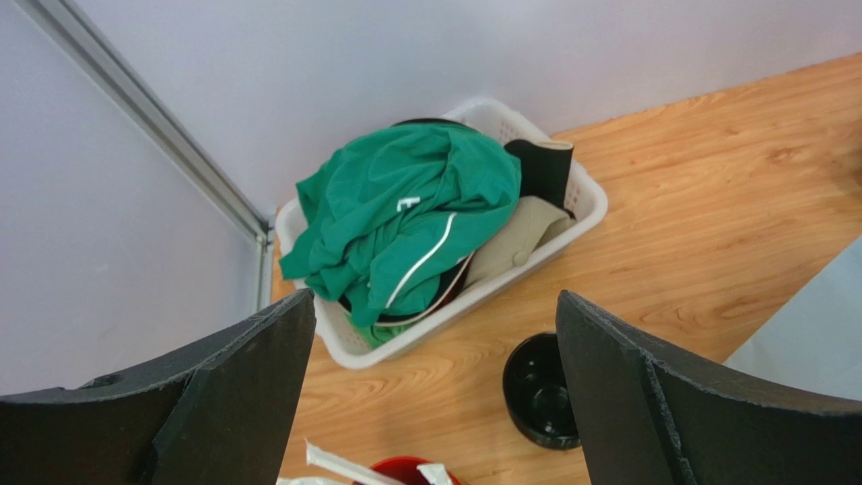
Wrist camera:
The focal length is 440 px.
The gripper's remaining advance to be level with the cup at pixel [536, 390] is 90 mm.
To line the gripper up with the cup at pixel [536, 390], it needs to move 100 mm right.
